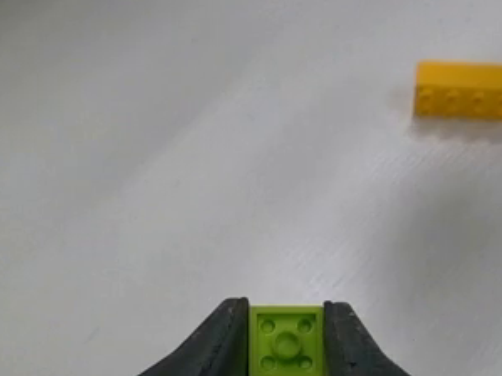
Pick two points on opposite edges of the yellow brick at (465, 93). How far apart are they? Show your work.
Actual size ≈ 3.4 cm
Edge pixels: (465, 117), (467, 63)
Size in pixels = √((467 - 465)² + (117 - 63)²) = 54 px
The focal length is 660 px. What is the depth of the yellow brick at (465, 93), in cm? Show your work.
Distance = focal length × actual size / size in pixels = 660 × 3.4 / 54 = 41.6 cm
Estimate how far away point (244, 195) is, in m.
0.42
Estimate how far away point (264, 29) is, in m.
0.48
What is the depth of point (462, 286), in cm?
38.5
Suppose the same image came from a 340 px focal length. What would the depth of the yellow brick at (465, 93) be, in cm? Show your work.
Distance = focal length × actual size / size in pixels = 340 × 3.4 / 54 = 21.4 cm
